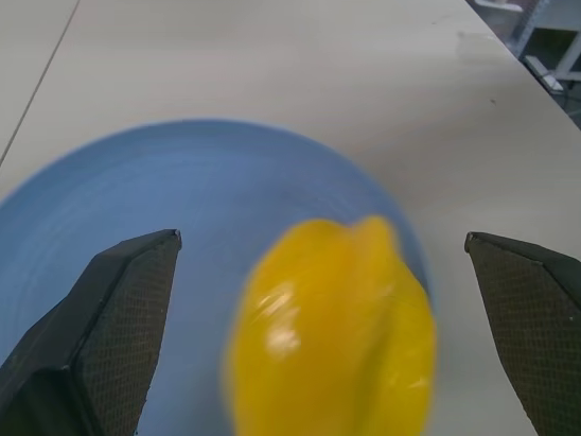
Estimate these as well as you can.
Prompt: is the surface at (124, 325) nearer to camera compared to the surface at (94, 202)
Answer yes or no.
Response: Yes

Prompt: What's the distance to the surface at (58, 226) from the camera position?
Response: 20.4 centimetres

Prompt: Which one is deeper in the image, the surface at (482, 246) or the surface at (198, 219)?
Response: The surface at (198, 219)

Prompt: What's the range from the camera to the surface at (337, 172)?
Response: 23.0 centimetres

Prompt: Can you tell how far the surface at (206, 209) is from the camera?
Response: 22.2 centimetres

